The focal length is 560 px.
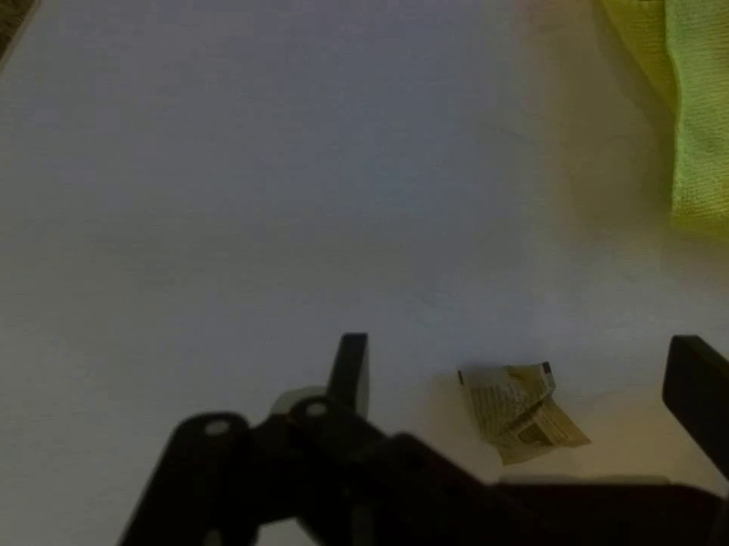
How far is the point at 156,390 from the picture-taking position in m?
0.28

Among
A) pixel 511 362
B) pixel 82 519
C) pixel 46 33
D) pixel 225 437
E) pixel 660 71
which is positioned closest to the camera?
pixel 225 437

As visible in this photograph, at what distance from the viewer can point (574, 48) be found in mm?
212

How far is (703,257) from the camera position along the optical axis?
236 millimetres

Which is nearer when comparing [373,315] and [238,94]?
[238,94]

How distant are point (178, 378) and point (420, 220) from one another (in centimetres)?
13.9

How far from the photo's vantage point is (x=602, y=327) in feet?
0.82

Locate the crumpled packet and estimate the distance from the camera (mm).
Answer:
[521,418], 265 mm

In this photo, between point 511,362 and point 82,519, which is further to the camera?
point 82,519

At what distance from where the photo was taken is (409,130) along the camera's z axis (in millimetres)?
228

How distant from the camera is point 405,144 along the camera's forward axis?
0.23 m

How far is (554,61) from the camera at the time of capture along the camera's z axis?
215 mm

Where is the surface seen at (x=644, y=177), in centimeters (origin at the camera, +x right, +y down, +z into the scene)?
(11.8, -4.1, 22.7)

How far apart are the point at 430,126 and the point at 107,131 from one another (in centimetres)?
13.1

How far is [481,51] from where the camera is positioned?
0.709 ft

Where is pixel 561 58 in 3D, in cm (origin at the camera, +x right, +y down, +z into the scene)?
(7.8, -8.5, 21.4)

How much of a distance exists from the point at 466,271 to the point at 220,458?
0.17 m

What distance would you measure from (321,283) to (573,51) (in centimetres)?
14.2
